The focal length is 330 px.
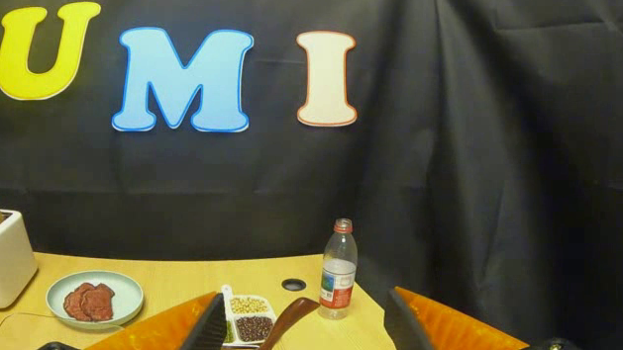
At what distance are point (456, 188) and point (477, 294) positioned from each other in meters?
0.30

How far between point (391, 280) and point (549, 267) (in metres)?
0.45

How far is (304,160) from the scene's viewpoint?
2.824 feet

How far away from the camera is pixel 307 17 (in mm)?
805

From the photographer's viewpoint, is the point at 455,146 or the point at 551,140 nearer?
the point at 551,140

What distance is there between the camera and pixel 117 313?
446mm

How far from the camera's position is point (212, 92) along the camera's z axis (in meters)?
0.75

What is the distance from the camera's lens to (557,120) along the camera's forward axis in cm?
56.6

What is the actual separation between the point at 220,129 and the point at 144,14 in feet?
1.38

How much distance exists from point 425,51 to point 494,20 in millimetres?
255

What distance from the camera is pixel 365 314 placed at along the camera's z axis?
1.823 feet

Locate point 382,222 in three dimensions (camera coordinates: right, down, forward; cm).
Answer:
(20.4, 15.7, 89.0)

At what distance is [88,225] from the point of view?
2.240 feet

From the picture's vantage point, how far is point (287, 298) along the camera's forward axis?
613 millimetres

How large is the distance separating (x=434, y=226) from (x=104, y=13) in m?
1.12

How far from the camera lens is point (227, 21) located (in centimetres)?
73.3

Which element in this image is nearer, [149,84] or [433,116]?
[149,84]

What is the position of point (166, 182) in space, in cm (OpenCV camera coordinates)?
(-36.3, 2.4, 74.4)

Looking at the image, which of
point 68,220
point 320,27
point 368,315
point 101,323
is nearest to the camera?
point 101,323

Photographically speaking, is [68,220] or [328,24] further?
[328,24]

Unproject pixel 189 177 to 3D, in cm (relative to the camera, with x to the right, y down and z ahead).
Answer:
(-30.6, 0.9, 76.3)

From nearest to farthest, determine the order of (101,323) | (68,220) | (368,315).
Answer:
(101,323) < (368,315) < (68,220)

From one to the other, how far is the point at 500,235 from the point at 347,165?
18.63 inches
